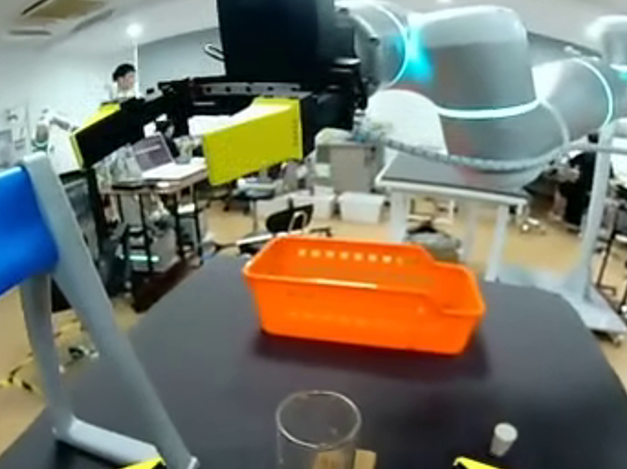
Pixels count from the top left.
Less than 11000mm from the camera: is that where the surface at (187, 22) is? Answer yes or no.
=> yes
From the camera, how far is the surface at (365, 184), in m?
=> 3.874m
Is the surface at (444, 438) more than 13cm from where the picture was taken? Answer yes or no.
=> yes
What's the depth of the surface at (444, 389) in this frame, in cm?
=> 38.5cm
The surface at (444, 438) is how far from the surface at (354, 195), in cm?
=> 360.2cm
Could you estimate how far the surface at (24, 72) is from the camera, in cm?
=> 364.9cm
